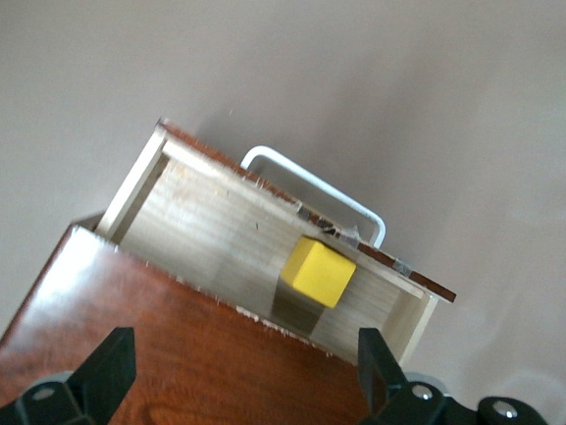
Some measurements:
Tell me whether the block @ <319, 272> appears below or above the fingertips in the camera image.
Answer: above
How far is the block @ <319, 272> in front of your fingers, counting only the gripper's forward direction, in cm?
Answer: 19.5 cm
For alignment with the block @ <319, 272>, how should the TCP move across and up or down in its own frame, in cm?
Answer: 5.6 cm right; 2.9 cm down
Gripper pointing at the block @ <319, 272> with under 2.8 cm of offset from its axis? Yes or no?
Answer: no
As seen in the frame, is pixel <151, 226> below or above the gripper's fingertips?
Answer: above
